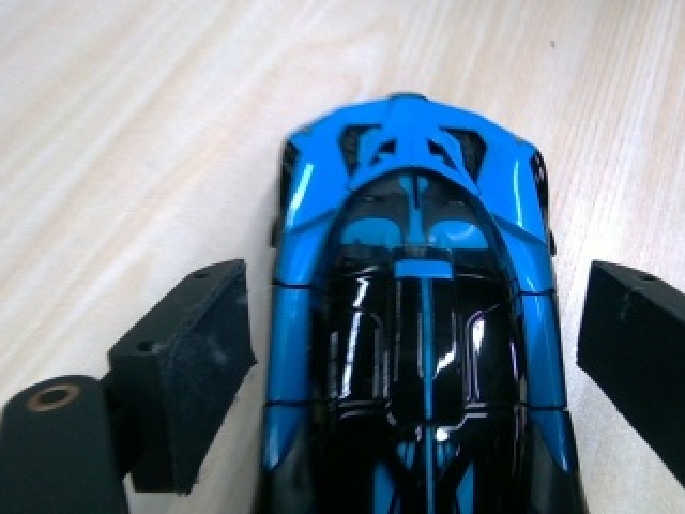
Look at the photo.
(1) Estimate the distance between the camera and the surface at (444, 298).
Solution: 78 millimetres
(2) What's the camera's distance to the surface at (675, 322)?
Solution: 66 millimetres
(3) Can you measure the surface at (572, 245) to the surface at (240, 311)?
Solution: 97 millimetres
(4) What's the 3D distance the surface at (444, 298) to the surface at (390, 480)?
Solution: 30 millimetres
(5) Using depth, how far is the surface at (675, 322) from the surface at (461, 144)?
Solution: 56 millimetres
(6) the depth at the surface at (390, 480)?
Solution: 70 millimetres
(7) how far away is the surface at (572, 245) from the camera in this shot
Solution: 131 millimetres
